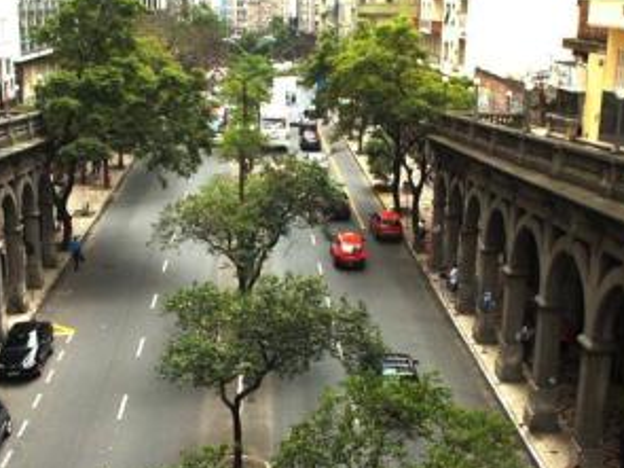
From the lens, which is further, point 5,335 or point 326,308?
point 5,335

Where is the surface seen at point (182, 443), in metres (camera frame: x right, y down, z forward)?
(-4.26, 6.92, 33.30)

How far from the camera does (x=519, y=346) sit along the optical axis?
39.9 meters

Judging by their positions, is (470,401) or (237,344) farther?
(470,401)

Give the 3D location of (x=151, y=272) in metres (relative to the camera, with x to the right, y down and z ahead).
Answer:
(-8.92, 2.11, 56.39)

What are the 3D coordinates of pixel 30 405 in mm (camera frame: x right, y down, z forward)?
(-10352, 6293, 36894)

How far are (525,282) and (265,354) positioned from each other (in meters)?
14.5

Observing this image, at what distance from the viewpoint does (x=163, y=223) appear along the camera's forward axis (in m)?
44.6

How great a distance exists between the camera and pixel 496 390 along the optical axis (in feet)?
130

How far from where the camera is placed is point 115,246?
202 ft

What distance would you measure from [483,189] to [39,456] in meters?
22.1

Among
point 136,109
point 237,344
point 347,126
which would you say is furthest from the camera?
point 347,126

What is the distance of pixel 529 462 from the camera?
108 feet

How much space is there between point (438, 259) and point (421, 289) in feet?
10.5

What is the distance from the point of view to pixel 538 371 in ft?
116

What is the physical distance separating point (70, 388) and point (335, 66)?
32.8 metres

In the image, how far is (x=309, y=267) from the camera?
5779 cm

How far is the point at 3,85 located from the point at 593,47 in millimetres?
42996

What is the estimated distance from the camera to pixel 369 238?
66.0 m

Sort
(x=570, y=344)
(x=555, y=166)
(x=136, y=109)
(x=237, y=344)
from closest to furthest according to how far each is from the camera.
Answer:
(x=237, y=344)
(x=555, y=166)
(x=570, y=344)
(x=136, y=109)

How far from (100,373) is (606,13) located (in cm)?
2533

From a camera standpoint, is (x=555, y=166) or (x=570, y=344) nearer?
(x=555, y=166)

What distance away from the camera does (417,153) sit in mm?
65933
